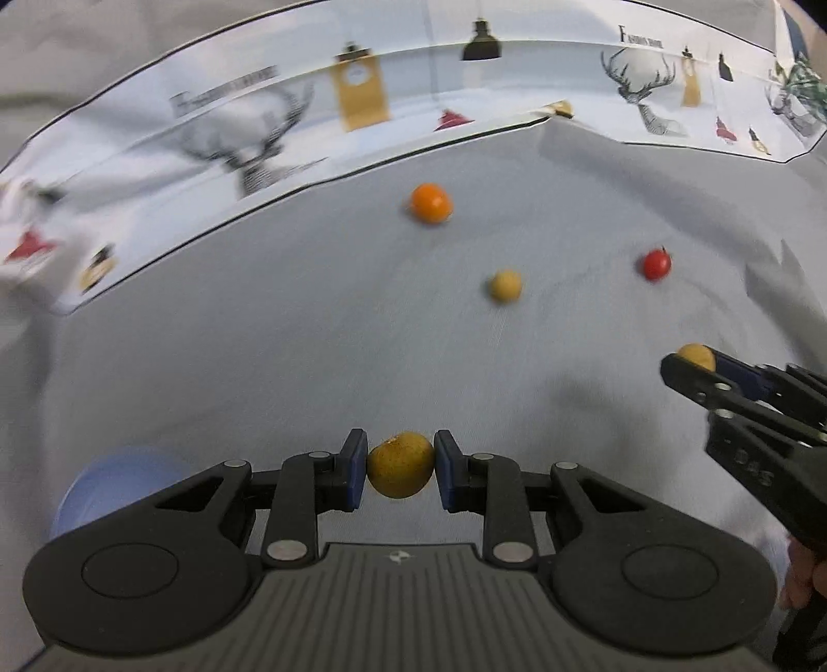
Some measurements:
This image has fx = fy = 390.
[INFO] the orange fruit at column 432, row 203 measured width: 4cm
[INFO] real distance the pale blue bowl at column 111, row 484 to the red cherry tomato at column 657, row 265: 53cm
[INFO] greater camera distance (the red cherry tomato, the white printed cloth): the white printed cloth
